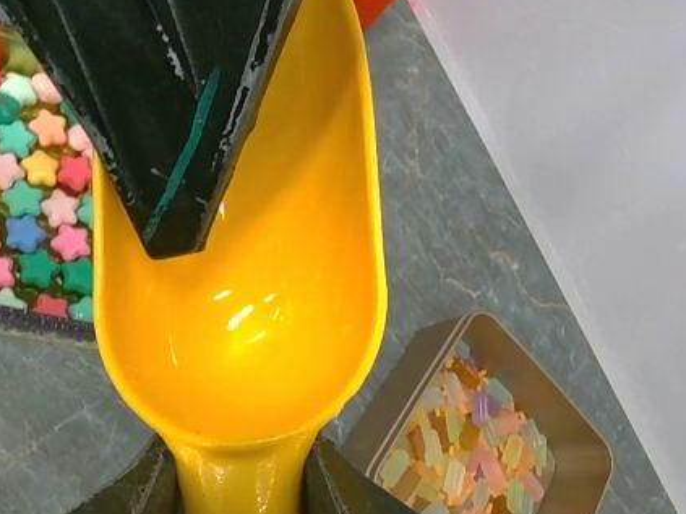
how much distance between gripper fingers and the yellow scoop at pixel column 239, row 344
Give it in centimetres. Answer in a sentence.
Right now, the yellow scoop at pixel column 239, row 344 is 2.1 cm from the gripper tips.
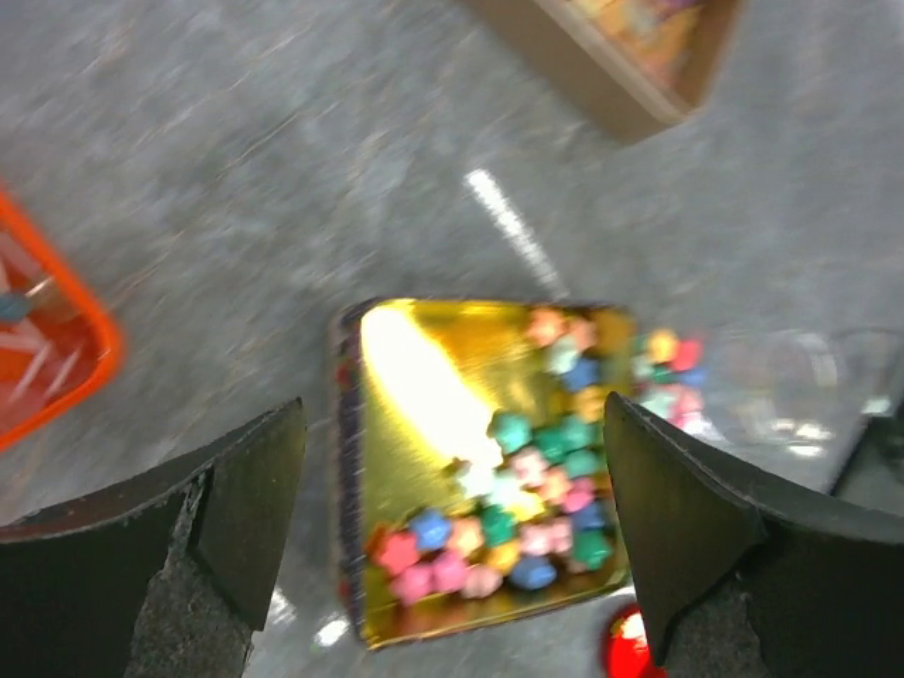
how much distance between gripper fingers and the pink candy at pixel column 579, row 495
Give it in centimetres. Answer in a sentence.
Right now, the pink candy at pixel column 579, row 495 is 22.7 cm from the gripper tips.
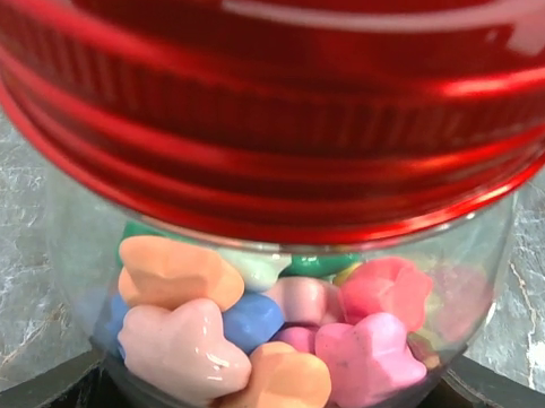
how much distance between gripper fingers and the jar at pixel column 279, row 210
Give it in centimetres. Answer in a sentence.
Right now, the jar at pixel column 279, row 210 is 10.6 cm from the gripper tips.
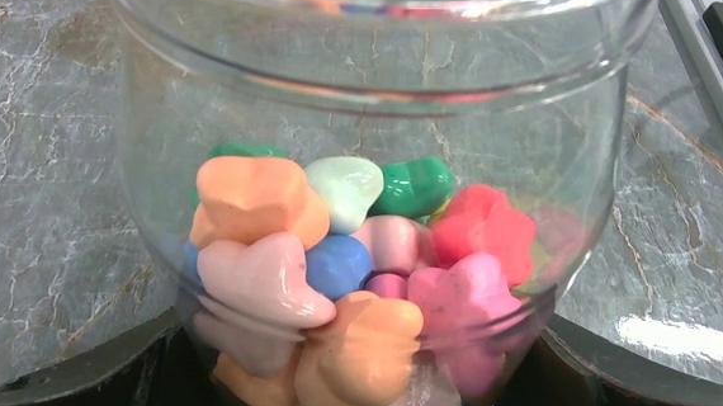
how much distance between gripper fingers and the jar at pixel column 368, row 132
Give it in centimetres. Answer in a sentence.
Right now, the jar at pixel column 368, row 132 is 8.4 cm from the gripper tips.
